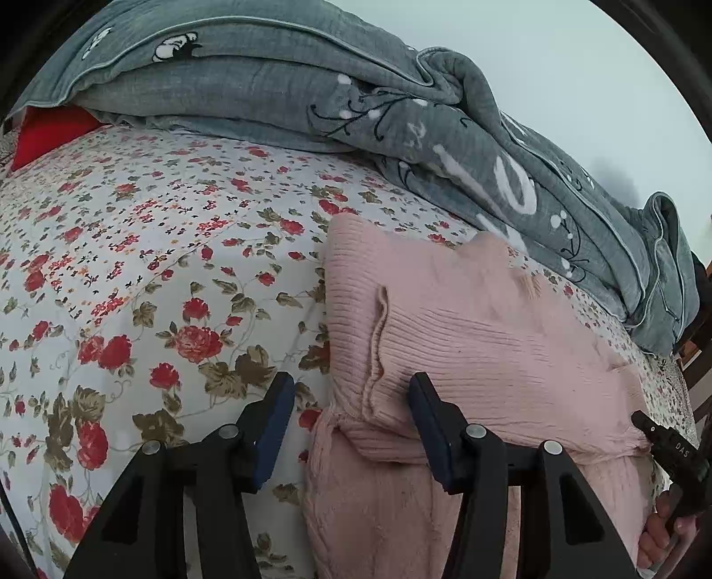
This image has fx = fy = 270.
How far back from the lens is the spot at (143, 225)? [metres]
0.146
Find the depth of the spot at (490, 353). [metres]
0.134
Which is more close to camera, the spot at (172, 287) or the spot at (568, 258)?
spot at (172, 287)
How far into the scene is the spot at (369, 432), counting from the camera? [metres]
0.099
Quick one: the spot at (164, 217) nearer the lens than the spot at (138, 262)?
no
